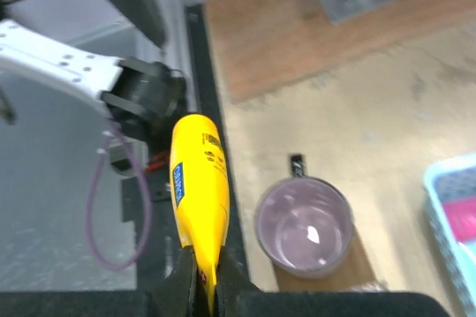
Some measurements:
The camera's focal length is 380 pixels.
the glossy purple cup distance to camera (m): 0.431
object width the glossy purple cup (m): 0.092
